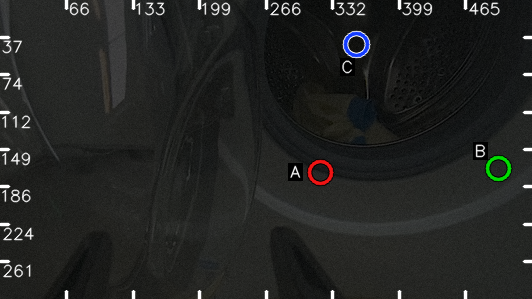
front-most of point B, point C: point B
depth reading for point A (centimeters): 56.7
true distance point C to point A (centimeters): 34.4
